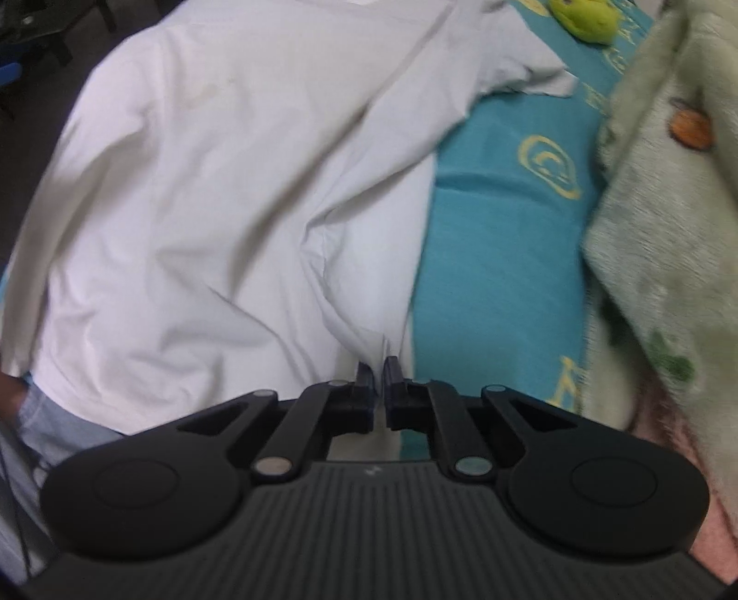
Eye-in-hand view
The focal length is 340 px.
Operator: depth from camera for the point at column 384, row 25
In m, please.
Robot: 0.255 metres.
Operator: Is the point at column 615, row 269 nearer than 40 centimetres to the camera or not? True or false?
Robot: True.
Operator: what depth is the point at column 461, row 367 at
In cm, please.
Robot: 20.5 centimetres.
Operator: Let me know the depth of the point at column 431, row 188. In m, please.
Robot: 0.221 metres.
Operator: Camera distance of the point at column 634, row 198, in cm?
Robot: 19.9 centimetres.
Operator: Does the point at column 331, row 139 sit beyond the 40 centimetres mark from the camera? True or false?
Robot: False.
